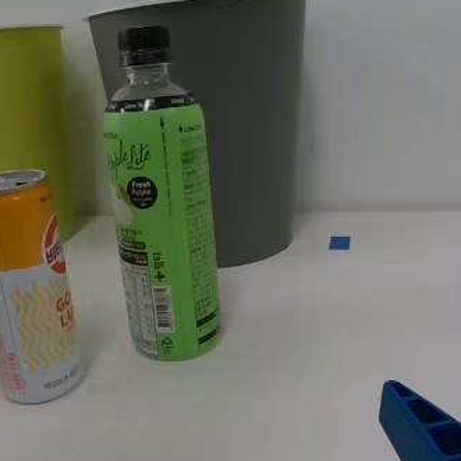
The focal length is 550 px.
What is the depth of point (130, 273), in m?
0.349
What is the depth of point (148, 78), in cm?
31.8
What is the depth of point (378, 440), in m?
0.273
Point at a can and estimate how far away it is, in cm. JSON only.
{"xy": [14, 245], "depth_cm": 29.5}
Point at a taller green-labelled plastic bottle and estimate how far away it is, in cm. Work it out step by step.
Pixel: (155, 149)
Edges: (144, 26), (175, 359)
Apparent size = √((175 − 144)² + (359 − 26)²) = 334 px
True size ≈ 20.6 cm
Depth = focal length × true size ÷ apparent size = 550 × 20.6 ÷ 334 = 33.9 cm
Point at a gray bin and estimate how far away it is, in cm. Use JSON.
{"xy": [245, 68], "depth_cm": 43.8}
